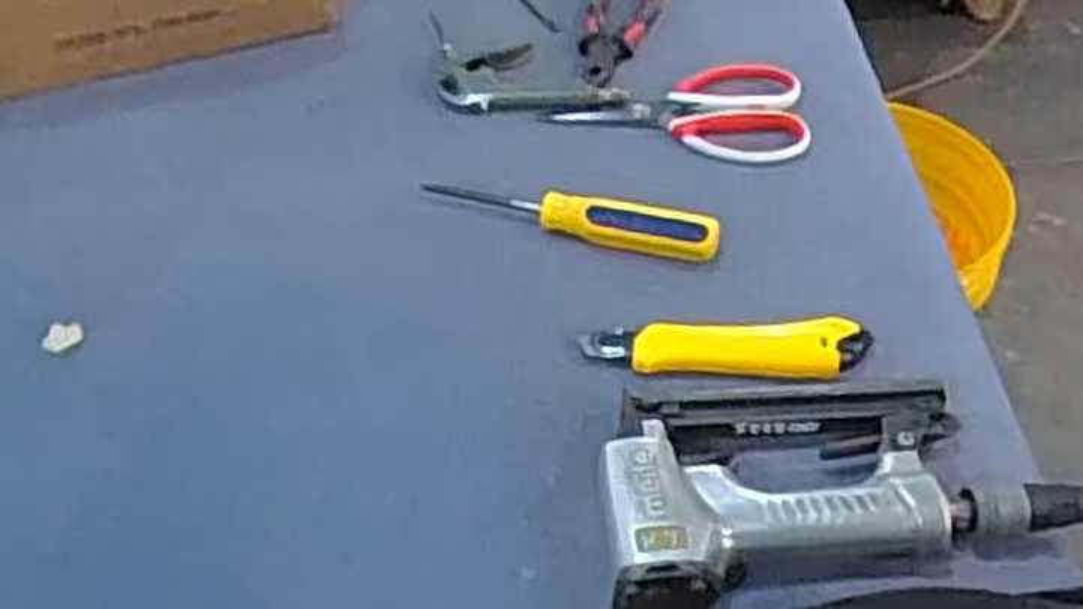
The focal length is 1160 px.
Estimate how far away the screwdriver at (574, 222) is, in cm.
75.1
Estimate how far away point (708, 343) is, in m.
0.668
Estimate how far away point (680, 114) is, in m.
0.819
